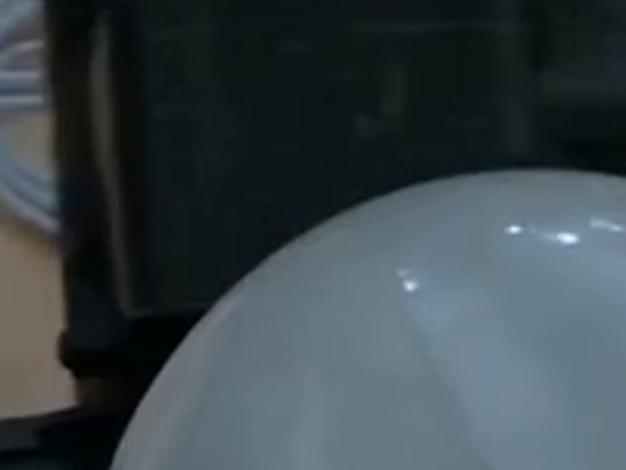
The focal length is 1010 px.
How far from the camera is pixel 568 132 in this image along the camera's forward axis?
0.11m

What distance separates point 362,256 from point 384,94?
0.129ft

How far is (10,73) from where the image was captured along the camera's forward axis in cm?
30.7

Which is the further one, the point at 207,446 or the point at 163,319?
the point at 163,319

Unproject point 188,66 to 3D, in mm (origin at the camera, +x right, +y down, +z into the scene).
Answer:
(-12, -17, 102)

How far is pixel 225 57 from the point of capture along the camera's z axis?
10.3 cm

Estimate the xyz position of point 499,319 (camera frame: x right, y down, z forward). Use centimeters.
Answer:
(1.2, 0.5, 6.2)

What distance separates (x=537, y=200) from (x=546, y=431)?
0.059 feet

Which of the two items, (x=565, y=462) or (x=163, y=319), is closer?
(x=565, y=462)

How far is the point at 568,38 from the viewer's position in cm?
11.1

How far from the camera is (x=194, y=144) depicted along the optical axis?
0.10m

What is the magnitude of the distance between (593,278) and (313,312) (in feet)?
0.06

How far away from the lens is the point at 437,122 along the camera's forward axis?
10.4 centimetres

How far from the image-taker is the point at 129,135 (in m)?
0.10

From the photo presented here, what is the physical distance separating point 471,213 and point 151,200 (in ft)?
0.13

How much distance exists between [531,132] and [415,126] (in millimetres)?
13

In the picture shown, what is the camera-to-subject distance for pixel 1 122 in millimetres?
296

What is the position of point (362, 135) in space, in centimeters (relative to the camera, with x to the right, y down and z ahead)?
(0.5, -1.0, 10.2)

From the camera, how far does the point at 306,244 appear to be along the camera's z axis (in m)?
0.07

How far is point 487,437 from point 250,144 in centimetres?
5.0
